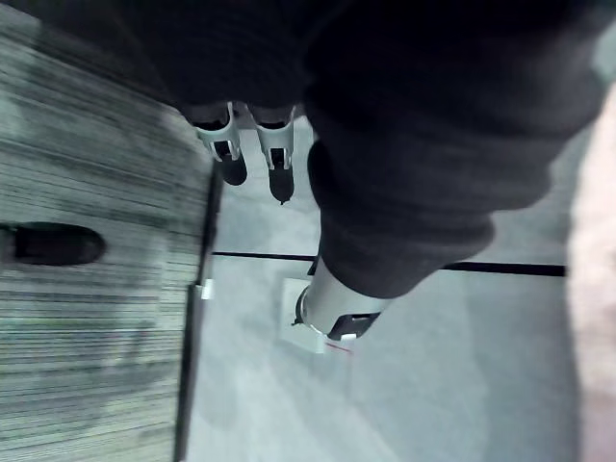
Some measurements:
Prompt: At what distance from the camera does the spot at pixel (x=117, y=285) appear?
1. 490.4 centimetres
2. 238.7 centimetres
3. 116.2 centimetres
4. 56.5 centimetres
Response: 4

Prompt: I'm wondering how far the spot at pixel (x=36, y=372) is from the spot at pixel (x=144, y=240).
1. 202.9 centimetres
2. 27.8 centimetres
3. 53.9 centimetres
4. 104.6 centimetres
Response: 2

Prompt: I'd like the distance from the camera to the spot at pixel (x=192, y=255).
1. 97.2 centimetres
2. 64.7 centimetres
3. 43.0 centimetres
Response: 2

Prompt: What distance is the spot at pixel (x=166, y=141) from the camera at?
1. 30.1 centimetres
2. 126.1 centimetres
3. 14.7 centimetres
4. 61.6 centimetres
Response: 4

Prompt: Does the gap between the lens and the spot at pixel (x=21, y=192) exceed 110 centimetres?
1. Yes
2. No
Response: 2

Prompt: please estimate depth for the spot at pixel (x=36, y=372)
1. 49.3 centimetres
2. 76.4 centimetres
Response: 1

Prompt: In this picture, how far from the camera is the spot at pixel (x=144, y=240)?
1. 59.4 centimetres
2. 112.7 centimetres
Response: 1

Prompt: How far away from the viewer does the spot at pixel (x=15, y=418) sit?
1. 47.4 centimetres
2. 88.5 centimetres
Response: 1

